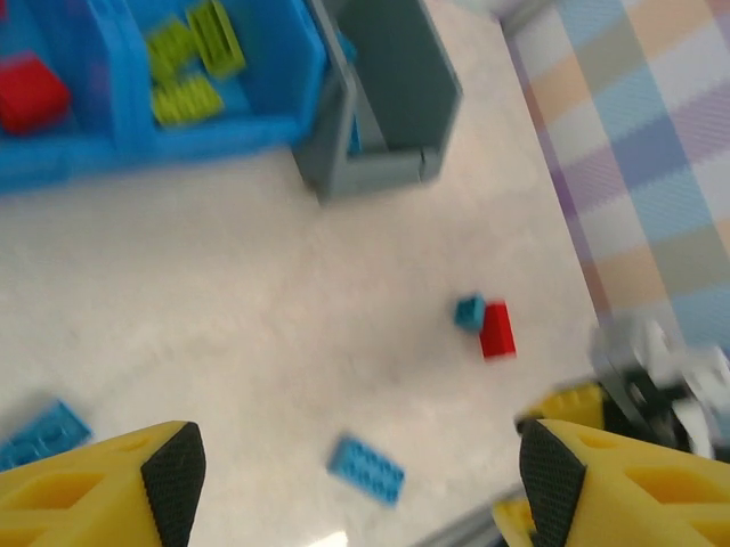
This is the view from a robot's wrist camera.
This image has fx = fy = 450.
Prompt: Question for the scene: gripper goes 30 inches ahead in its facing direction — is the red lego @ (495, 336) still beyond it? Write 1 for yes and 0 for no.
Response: 0

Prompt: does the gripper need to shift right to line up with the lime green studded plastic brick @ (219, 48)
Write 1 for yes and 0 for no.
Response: 0

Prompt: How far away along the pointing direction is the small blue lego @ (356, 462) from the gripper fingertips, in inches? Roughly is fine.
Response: About 8 inches

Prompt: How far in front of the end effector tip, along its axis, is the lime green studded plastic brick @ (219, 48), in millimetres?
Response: About 384 millimetres

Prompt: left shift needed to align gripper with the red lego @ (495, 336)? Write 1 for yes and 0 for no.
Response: 0

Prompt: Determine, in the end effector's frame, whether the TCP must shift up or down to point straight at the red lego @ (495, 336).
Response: Down

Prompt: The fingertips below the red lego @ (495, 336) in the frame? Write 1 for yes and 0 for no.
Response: 1

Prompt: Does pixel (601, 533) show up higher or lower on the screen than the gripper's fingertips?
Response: Lower

